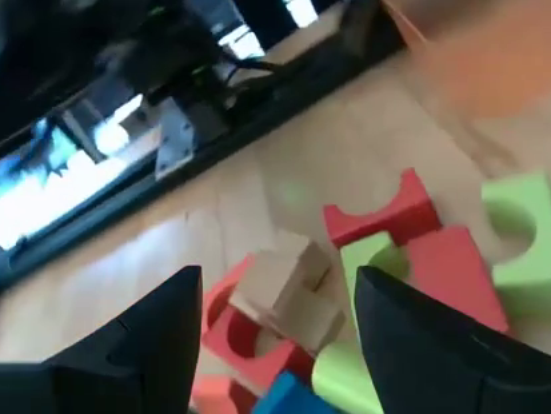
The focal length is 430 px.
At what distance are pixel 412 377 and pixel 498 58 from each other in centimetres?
25.5

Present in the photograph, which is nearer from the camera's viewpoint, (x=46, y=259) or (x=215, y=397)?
(x=215, y=397)

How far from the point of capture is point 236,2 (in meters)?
0.685

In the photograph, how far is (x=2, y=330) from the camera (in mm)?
455

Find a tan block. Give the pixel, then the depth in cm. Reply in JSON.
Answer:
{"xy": [292, 286], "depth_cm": 26.7}

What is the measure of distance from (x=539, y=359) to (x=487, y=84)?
261 mm

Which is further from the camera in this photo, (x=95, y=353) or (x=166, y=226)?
(x=166, y=226)

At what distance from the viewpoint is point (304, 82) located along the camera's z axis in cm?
42.1

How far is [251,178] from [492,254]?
21.7 centimetres

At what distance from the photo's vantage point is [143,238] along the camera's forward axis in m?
0.430

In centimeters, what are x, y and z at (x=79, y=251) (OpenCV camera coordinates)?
(-23.0, 5.2, 48.3)

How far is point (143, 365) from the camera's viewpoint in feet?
0.191

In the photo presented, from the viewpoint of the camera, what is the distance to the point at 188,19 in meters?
0.375

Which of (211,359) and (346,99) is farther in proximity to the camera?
(346,99)

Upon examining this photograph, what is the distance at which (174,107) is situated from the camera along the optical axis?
42.1cm

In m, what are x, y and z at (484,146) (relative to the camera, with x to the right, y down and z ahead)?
(0.133, -0.039, 0.294)

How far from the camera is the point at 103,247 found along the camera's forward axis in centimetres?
46.0

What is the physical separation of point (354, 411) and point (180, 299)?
0.154 metres
